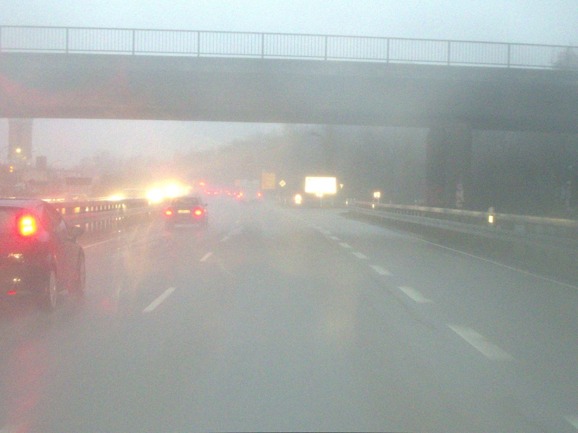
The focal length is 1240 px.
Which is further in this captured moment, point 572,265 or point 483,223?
point 483,223

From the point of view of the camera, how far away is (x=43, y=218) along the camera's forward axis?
45.5 ft

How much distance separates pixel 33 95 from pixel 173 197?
6.95m

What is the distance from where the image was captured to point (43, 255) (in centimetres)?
1379

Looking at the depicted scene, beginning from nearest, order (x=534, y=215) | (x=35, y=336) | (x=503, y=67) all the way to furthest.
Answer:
(x=35, y=336), (x=534, y=215), (x=503, y=67)

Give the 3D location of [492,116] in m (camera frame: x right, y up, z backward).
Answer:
(8.41, 4.10, -50.92)

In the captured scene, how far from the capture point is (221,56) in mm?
46829

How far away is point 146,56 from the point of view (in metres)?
46.4

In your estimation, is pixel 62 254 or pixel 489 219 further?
pixel 489 219

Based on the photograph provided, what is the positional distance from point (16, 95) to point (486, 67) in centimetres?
1833

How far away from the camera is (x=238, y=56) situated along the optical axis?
4691 centimetres

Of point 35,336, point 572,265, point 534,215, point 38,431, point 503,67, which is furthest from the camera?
point 503,67

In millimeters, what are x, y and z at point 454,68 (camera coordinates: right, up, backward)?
(6447, 5751, -48125)

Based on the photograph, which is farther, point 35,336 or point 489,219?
point 489,219

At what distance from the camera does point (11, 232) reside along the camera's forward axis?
13922 mm

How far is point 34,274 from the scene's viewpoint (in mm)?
13766

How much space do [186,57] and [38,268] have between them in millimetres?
33468

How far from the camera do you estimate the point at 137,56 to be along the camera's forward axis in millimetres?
46507

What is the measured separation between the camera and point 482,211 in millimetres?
35114

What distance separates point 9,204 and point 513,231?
919 inches

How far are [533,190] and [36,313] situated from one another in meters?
23.5

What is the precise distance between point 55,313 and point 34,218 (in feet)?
3.54

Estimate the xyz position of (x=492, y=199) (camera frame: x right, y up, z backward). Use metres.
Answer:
(5.79, 0.49, -35.11)
